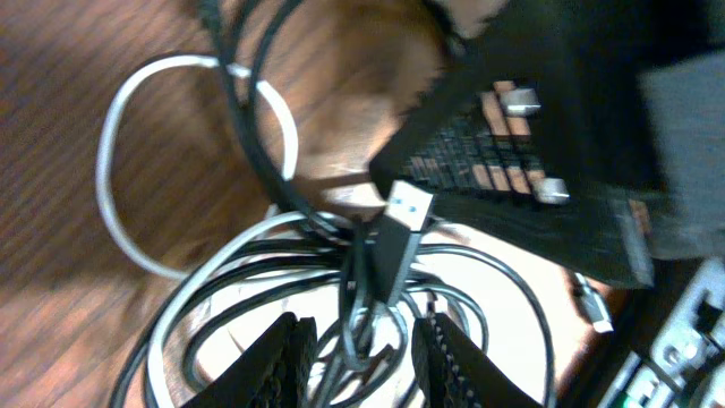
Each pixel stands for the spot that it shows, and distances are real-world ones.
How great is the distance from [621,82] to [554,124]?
0.013 metres

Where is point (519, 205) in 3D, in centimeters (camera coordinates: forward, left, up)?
(8.8, -3.7, 0.0)

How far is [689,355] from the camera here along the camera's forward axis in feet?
0.671

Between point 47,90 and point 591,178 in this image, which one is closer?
point 591,178

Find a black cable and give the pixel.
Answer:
(374, 278)

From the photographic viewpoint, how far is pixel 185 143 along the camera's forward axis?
0.140 meters

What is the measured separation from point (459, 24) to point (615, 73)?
0.126 m

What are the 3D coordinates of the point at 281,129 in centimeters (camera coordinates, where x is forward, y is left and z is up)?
(15.1, 3.4, 3.1)

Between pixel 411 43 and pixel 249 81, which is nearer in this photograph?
pixel 249 81

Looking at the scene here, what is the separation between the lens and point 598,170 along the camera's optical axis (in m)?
0.069

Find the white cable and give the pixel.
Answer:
(105,170)

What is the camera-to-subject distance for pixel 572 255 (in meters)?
0.082

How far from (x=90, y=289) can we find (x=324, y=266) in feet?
0.285

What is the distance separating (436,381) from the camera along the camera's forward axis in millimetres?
84

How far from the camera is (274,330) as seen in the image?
0.081m

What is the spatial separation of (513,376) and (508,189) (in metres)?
0.158

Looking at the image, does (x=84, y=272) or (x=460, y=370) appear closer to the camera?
(x=460, y=370)

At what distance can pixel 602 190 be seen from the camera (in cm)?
7.0

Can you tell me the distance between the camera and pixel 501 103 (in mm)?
80
